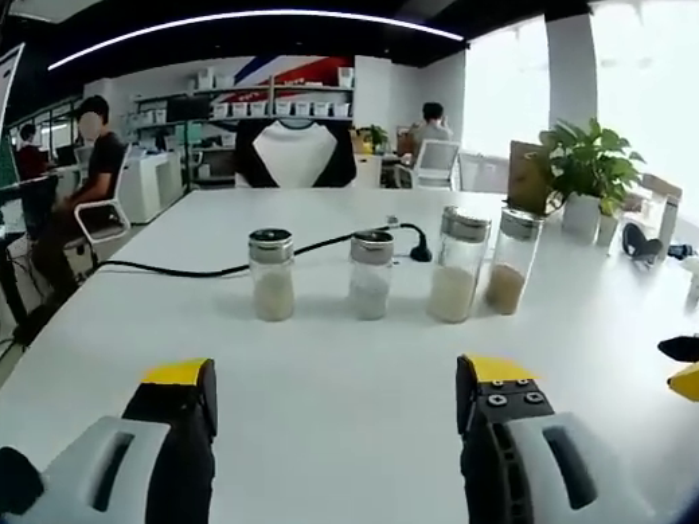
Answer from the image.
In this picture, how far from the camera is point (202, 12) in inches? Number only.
88.1
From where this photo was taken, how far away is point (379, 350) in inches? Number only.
10.6
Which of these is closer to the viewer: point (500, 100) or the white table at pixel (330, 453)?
white table at pixel (330, 453)
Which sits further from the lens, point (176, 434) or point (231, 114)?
point (231, 114)
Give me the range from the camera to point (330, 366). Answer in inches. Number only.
9.6
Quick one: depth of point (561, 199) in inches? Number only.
27.6
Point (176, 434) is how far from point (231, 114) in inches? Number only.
211.0
